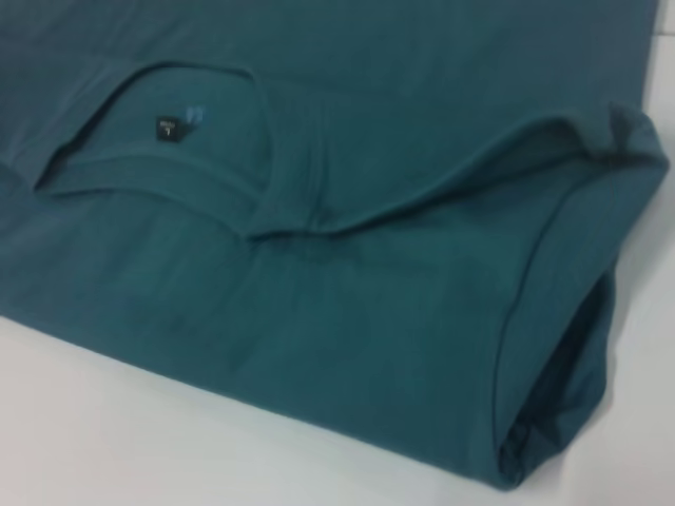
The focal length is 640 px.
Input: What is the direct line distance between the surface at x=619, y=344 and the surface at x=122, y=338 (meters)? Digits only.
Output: 0.229
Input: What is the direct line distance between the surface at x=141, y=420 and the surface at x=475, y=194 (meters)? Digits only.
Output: 0.186
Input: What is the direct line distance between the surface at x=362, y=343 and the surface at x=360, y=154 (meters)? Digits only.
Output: 0.108
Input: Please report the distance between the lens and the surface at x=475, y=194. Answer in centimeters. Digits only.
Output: 30.3
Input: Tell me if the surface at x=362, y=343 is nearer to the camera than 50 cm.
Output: Yes
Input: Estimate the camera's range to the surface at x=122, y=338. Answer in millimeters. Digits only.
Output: 320
